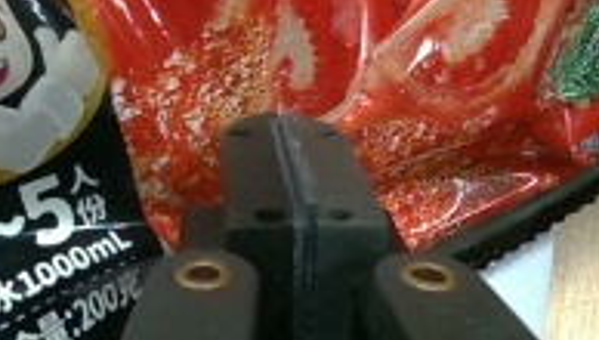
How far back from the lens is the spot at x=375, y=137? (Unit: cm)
about 13.2 cm
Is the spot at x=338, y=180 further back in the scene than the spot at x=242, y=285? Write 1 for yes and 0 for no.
1
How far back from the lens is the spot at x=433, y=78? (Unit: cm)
about 13.9 cm
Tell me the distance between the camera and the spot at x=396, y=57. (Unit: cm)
about 13.9 cm
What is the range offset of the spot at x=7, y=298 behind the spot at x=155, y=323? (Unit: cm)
about 2.3 cm
